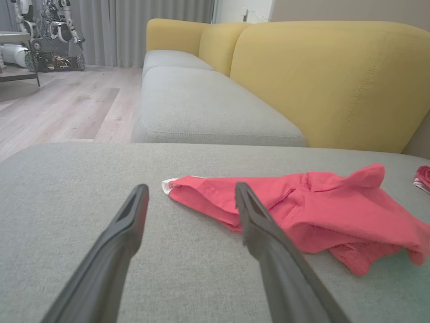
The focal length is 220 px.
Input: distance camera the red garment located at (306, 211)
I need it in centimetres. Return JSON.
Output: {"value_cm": 25.7}
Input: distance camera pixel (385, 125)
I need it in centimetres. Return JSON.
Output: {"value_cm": 70.8}
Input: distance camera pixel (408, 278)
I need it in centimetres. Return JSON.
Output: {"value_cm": 25.7}
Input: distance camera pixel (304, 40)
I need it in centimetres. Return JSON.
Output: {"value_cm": 86.7}
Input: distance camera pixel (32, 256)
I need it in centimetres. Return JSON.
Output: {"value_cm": 19.8}
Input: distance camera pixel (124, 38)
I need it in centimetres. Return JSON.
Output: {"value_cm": 320.1}
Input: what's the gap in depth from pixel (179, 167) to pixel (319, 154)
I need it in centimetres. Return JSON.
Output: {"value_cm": 14.4}
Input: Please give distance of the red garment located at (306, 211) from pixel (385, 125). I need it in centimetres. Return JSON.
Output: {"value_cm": 63.2}
